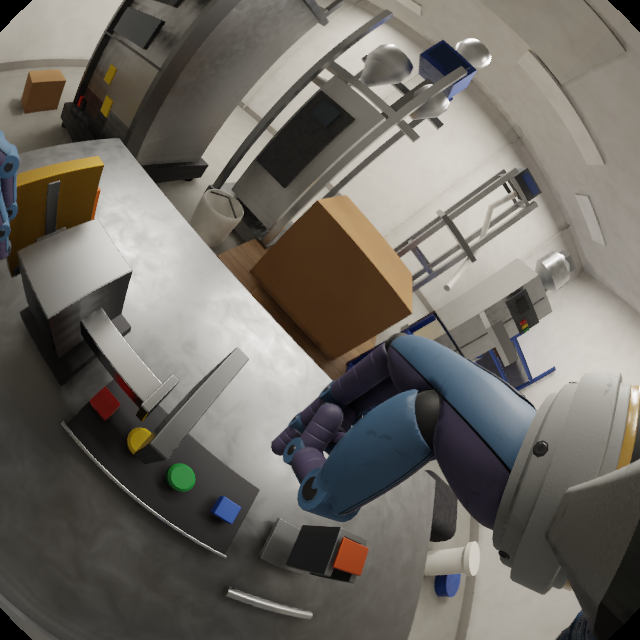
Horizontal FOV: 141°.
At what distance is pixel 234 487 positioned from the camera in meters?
0.323

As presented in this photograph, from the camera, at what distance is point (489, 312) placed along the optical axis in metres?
2.401

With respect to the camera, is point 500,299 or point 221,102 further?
point 500,299

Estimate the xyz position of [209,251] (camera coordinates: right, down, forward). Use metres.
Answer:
(-0.270, -0.167, 0.580)

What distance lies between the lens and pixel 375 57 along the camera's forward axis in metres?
1.204

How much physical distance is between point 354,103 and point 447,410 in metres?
2.089

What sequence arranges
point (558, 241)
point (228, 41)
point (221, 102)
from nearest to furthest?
point (228, 41), point (221, 102), point (558, 241)

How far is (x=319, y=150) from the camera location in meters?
1.634

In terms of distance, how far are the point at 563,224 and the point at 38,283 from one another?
23.106 ft

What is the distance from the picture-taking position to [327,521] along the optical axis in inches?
16.46

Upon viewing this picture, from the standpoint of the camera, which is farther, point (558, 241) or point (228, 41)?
point (558, 241)

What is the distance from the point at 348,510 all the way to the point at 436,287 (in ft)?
20.088

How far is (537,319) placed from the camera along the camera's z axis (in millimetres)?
2158

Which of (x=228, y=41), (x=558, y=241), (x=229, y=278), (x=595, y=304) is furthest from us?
(x=558, y=241)

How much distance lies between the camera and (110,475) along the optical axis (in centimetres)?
20.8

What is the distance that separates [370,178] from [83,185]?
5601 millimetres

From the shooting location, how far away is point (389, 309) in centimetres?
158.8

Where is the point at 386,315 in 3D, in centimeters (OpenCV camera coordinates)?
(42.3, -2.9, 161.5)

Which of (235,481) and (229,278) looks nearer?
(235,481)

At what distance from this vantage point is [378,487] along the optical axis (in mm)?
77

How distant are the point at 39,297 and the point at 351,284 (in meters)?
1.532

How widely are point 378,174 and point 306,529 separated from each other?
5703mm

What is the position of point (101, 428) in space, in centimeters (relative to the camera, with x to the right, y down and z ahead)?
(-28.4, 14.1, 23.1)
